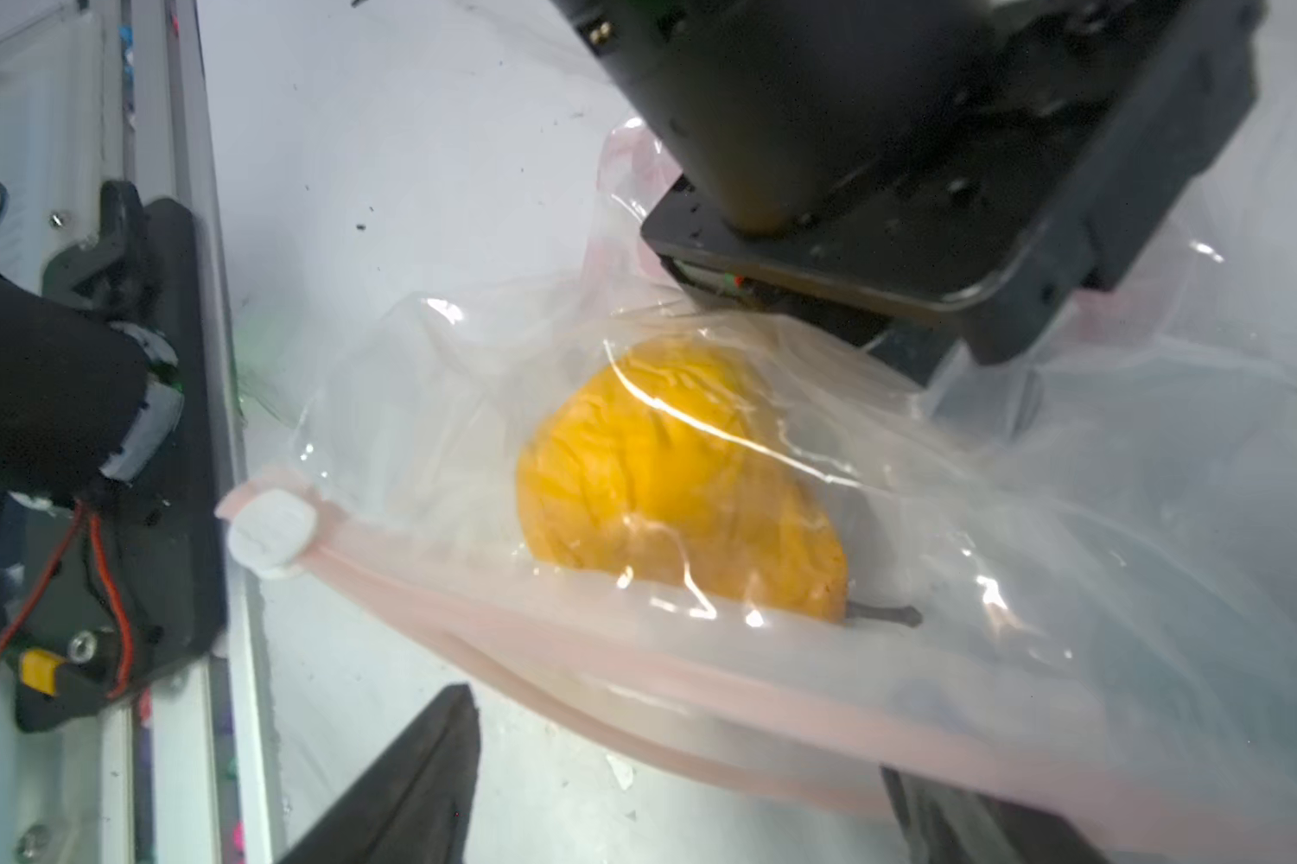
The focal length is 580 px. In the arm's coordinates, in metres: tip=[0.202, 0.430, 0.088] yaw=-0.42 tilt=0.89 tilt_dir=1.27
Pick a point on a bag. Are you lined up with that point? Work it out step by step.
Bag: at (1117, 503)
Going straight down, the gripper lands at: (723, 697)
Gap right in the image ~ 0.110 m
Gap up in the image ~ 0.047 m
Image right, in the arm's axes = (cos(yaw), sin(yaw)) = (cos(-0.42), sin(-0.42)) = (0.913, -0.408)
Image up, in the arm's axes = (-sin(yaw), cos(yaw)) = (0.408, 0.913)
Move = gap right * image right + gap up * image up = 0.110 * (0.913, -0.408) + 0.047 * (0.408, 0.913) = (0.120, -0.002) m
New position = tip + move = (0.202, 0.430) + (0.120, -0.002) = (0.322, 0.428) m
Distance to move = sqrt(0.120**2 + (-0.002)**2) = 0.120 m
Lined up (within 0.02 m)? 0.120 >= 0.02, so no
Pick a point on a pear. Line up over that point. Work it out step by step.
Pear: at (667, 469)
Going straight down, the gripper lands at: (723, 697)
Gap right in the image ~ -0.005 m
Gap up in the image ~ 0.041 m
Image right, in the arm's axes = (cos(yaw), sin(yaw)) = (cos(-0.42), sin(-0.42)) = (0.913, -0.408)
Image up, in the arm's axes = (-sin(yaw), cos(yaw)) = (0.408, 0.913)
Move = gap right * image right + gap up * image up = -0.005 * (0.913, -0.408) + 0.041 * (0.408, 0.913) = (0.012, 0.039) m
New position = tip + move = (0.202, 0.430) + (0.012, 0.039) = (0.214, 0.469) m
Distance to move = sqrt(0.012**2 + 0.039**2) = 0.041 m
Already lined up (within 0.02 m)? 0.041 >= 0.02, so no
